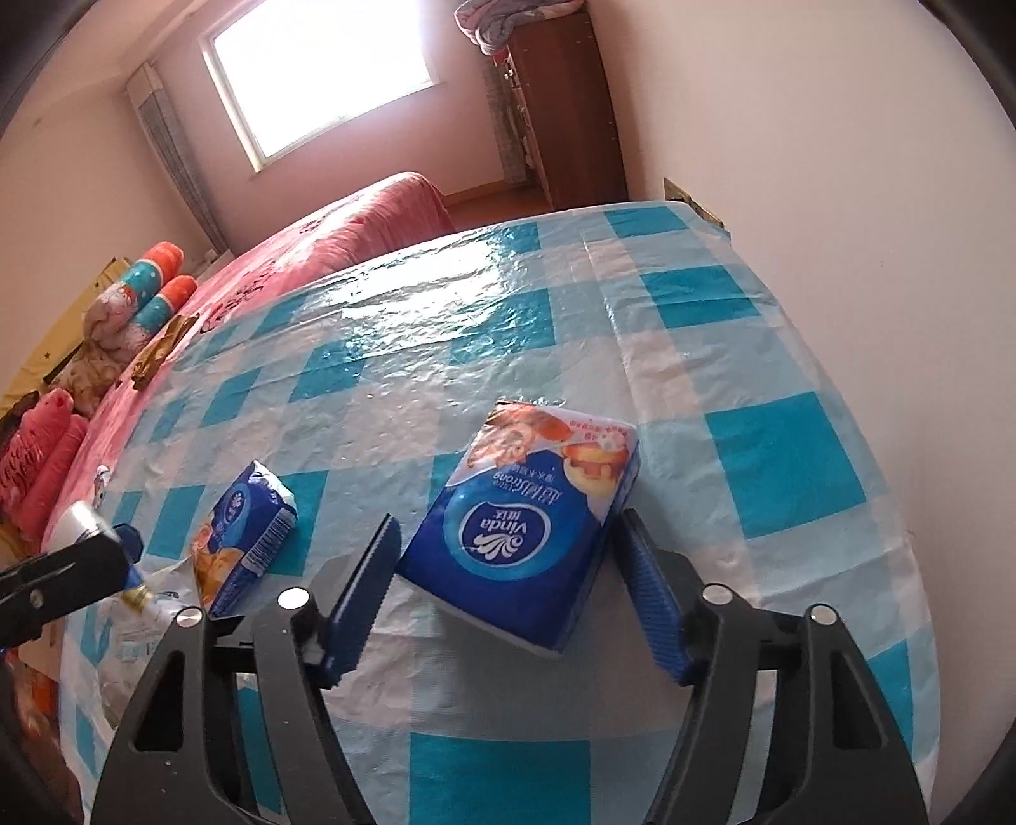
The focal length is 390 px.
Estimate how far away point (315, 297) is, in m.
0.323
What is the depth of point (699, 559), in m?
0.111
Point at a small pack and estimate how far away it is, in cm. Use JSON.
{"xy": [248, 527], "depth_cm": 14.3}
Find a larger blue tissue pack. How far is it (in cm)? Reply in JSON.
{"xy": [528, 514], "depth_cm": 11.2}
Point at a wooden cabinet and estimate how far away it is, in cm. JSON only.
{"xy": [564, 106], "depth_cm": 105.3}
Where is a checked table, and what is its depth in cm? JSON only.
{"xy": [782, 457], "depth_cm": 12.3}
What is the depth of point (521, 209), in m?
1.912
